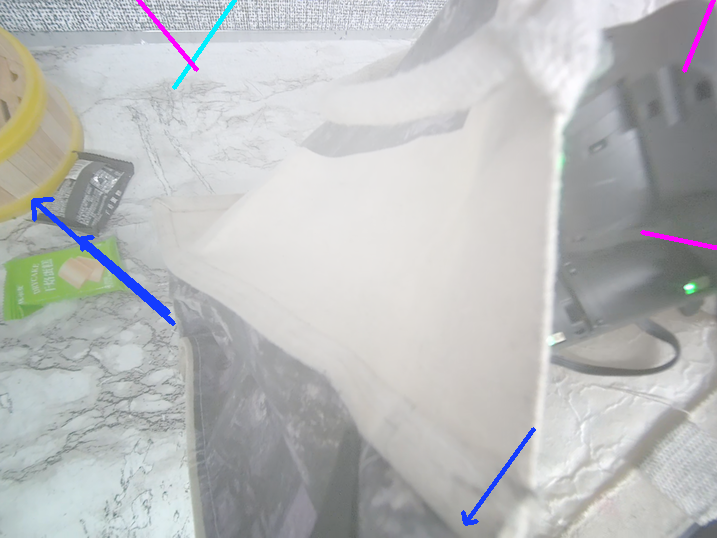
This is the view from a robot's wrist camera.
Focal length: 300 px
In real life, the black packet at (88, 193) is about 0.071 metres long.
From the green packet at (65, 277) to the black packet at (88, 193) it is 0.071 metres.
